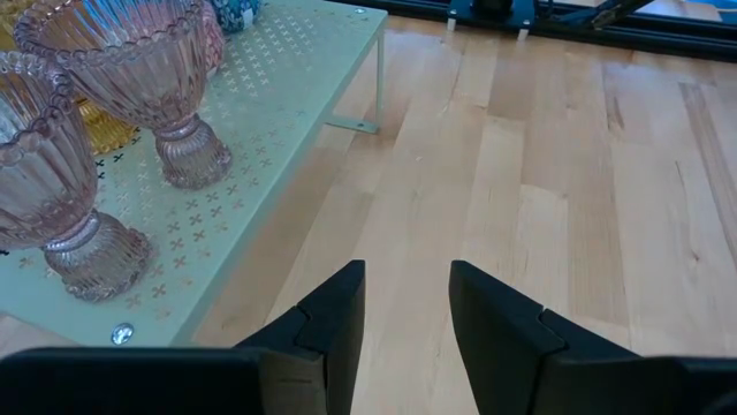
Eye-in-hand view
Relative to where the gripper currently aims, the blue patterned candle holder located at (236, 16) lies 0.119 m left and 0.100 m up.
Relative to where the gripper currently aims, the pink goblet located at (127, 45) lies 0.101 m left and 0.066 m up.
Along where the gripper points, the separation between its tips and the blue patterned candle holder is 0.234 m.
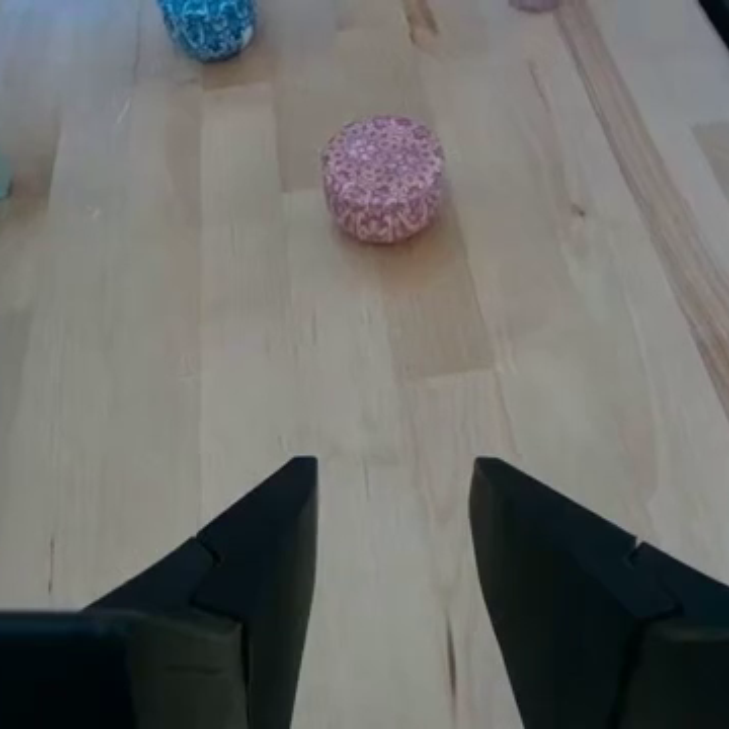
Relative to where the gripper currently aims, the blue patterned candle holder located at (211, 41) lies 0.091 m left and 0.113 m up.
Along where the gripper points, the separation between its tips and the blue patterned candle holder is 0.382 m.
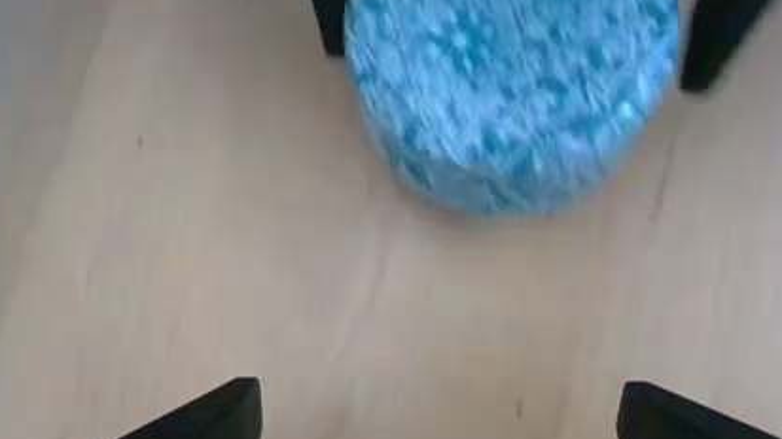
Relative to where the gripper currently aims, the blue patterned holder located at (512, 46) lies 0.015 m right and 0.061 m up.
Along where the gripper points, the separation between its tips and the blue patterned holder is 0.028 m.
